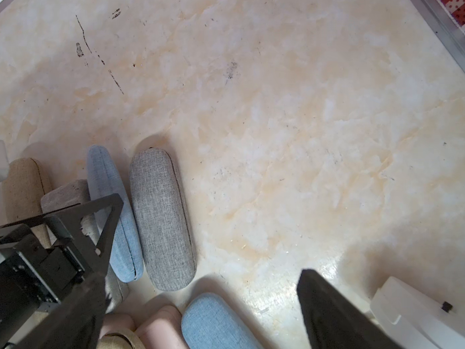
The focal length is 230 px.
Query: tool tip to the pink case at pixel column 159, row 333, distance please
Result: 0.223 metres
Query: Would the gripper still be short of the grey rounded fabric case at pixel column 159, row 207 after advancing 0.4 metres in the direction it points?
Result: No
Query: Can you confirm the grey rounded fabric case at pixel column 159, row 207 lies to the right of the end effector?
Result: No
